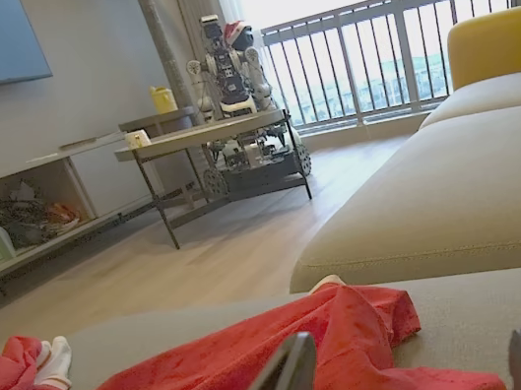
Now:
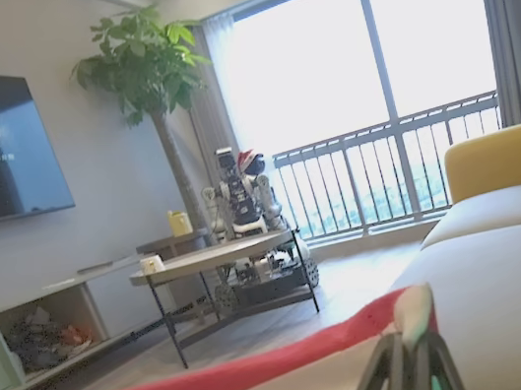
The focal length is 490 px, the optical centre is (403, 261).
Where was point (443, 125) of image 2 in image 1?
[448, 4]
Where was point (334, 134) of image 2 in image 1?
[328, 8]
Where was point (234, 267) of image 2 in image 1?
[223, 151]
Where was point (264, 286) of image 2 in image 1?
[254, 172]
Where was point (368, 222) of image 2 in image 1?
[363, 110]
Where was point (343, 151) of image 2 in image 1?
[338, 28]
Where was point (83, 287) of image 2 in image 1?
[67, 162]
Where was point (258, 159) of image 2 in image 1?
[246, 32]
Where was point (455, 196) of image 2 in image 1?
[456, 82]
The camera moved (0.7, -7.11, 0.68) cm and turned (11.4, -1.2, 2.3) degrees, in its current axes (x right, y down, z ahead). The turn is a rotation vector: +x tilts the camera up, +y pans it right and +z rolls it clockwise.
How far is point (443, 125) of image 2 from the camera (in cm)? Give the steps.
Same point in image 1: (448, 4)
Lens distortion: small
Corrected for the turn = (448, 4) rotated by (-11.4, 1.2, -2.3) degrees = (447, 116)
Parallax in y = 116 - 125 = -9 px, too small to triangulate
Estimated depth ≈ 338.2 cm
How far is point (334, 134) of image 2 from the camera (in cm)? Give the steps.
Same point in image 1: (328, 8)
Lens distortion: small
Corrected for the turn = (328, 8) rotated by (-11.4, 1.2, -2.3) degrees = (336, 125)
Parallax in y = 125 - 134 = -9 px, too small to triangulate
Estimated depth ≈ 357.1 cm
